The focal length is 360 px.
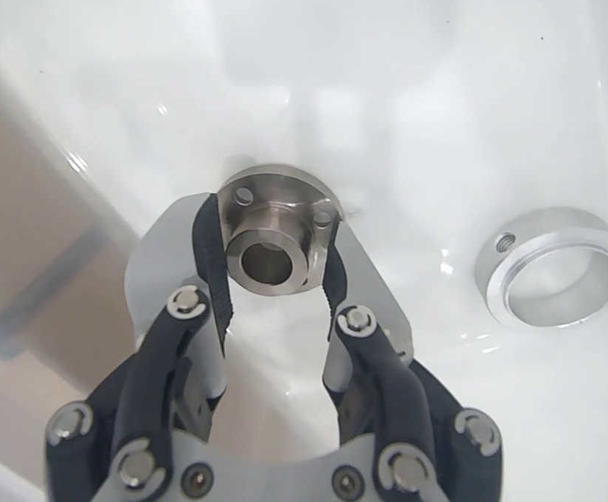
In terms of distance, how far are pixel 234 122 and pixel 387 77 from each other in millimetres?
53

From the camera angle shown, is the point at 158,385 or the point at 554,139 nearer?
the point at 158,385

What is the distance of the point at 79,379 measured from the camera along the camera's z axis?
11.4cm

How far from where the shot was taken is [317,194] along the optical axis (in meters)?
0.129

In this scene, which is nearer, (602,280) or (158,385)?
(158,385)

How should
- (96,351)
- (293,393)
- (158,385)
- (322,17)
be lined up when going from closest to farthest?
(158,385), (322,17), (96,351), (293,393)

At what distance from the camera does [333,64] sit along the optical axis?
0.109 meters

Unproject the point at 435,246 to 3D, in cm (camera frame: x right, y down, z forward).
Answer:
(5.1, -0.2, 14.3)

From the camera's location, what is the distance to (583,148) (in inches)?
4.63

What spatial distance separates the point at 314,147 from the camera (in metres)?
0.125

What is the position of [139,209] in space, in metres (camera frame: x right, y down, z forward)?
(-0.070, -0.017, 0.145)

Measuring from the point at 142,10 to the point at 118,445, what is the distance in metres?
0.121

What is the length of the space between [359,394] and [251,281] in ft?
0.221

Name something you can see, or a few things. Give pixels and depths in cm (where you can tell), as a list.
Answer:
- ring collar [555,269]
- flanged bushing [283,188]: 12.8 cm

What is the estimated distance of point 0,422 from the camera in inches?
3.49

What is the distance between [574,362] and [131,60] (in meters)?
0.225

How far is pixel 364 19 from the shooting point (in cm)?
10.2

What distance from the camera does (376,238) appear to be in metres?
0.143
